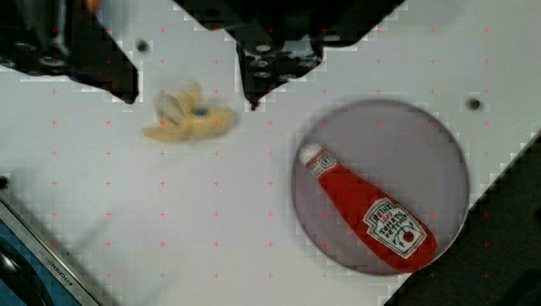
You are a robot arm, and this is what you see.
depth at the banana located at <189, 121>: 55.1 centimetres.
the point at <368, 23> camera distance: 9.5 centimetres.
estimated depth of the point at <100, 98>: 55.9 centimetres.
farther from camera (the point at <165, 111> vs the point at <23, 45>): The point at <165, 111>.
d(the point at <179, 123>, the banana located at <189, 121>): 1.5 centimetres.
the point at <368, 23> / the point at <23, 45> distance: 9.6 centimetres.
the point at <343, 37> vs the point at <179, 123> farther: The point at <179, 123>.
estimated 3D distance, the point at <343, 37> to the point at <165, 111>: 48.0 centimetres.
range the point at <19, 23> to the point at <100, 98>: 48.8 centimetres.
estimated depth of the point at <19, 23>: 10.4 centimetres.
